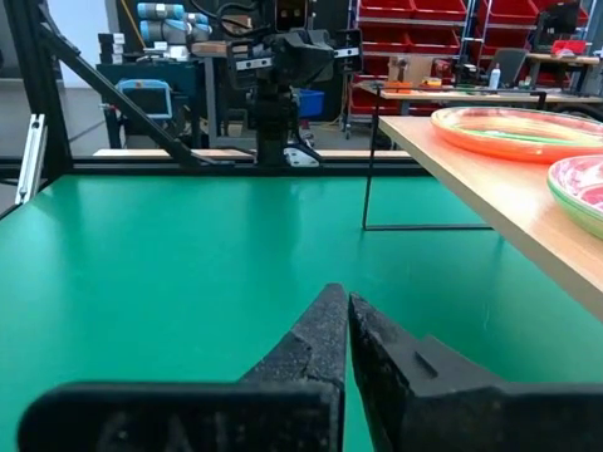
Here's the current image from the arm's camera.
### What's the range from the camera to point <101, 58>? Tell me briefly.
Seen from the camera, point <101, 58> lies at a depth of 247.3cm.

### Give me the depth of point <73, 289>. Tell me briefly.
Point <73, 289> is at a depth of 38.5cm.

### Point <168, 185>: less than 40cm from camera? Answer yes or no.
no

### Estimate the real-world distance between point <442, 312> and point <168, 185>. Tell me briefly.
Between point <442, 312> and point <168, 185>, the distance is 46.5cm.

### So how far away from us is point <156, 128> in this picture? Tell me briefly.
Seen from the camera, point <156, 128> lies at a depth of 66.3cm.

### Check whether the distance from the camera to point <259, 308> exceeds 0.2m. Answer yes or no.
yes

